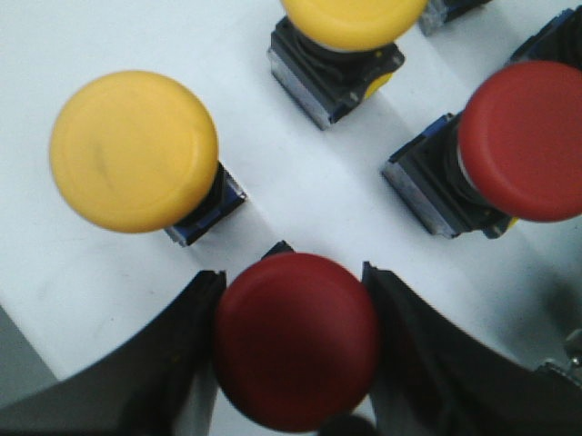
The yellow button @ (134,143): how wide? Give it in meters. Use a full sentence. To fit around the yellow button @ (134,143), the fingers should spread 0.038 m.
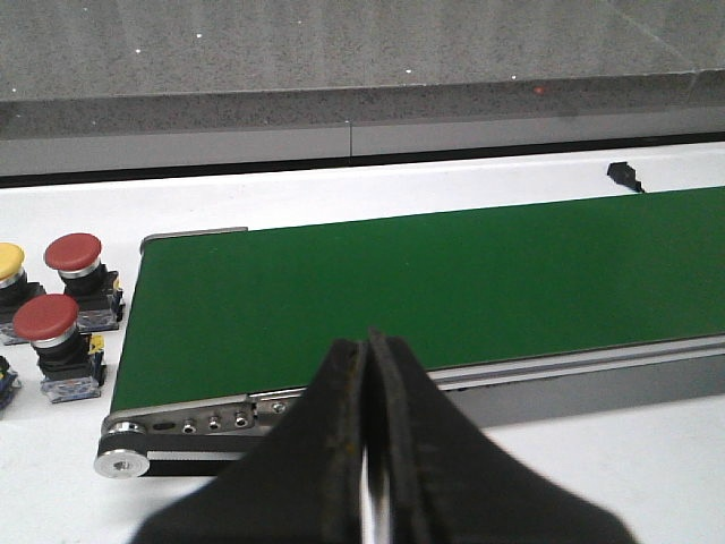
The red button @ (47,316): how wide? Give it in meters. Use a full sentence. To fit around the red button @ (47,316), the fingers should spread 0.037 m.
